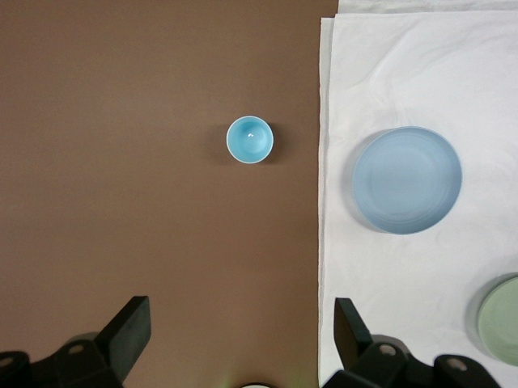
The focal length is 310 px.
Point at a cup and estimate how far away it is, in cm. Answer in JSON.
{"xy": [249, 139], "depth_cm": 58.0}
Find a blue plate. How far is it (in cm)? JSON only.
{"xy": [406, 179], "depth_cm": 58.3}
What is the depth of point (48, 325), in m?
0.68
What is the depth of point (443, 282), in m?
0.62
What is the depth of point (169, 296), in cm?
65.0
